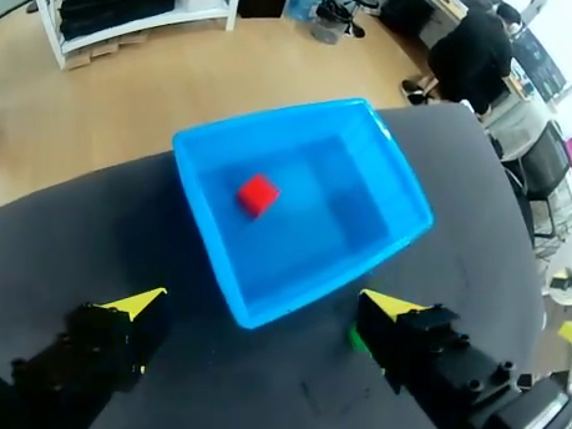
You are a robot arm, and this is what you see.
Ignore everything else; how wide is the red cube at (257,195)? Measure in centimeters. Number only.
3.3
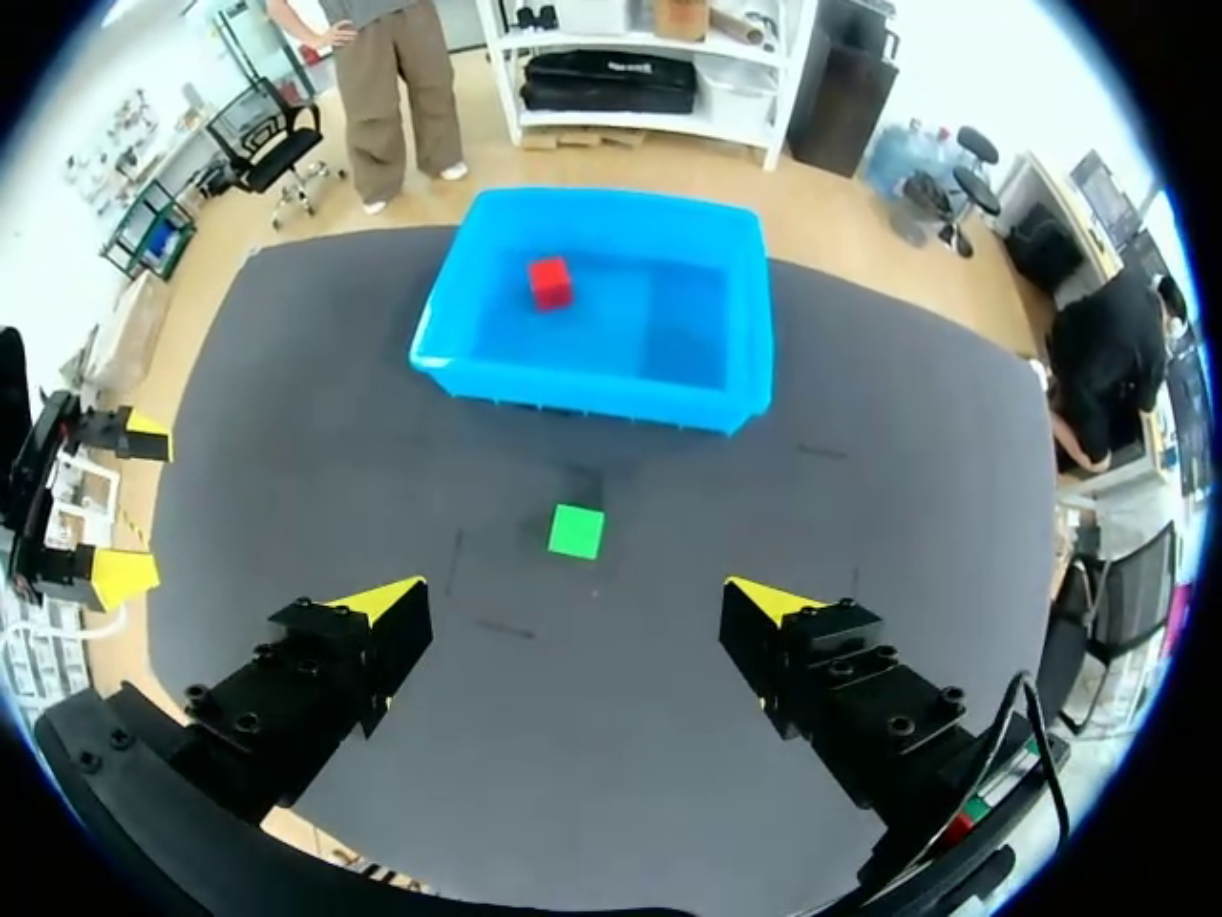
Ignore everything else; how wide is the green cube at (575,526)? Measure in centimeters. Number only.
3.1
